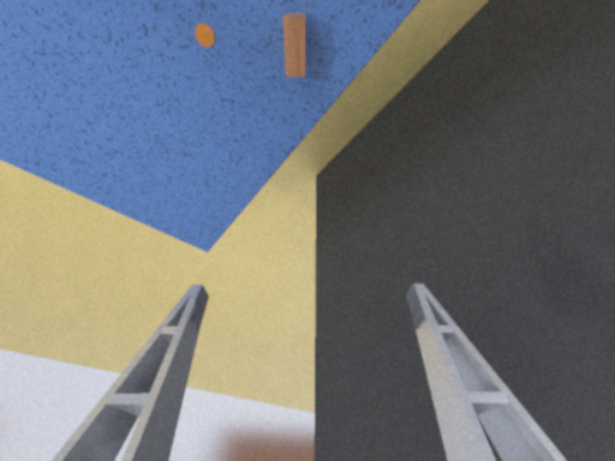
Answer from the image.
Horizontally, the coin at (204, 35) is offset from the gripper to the left.
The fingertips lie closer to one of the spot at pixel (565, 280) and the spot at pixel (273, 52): the spot at pixel (273, 52).
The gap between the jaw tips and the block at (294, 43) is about 291 millimeters.
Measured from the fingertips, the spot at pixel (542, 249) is 429 millimeters away.
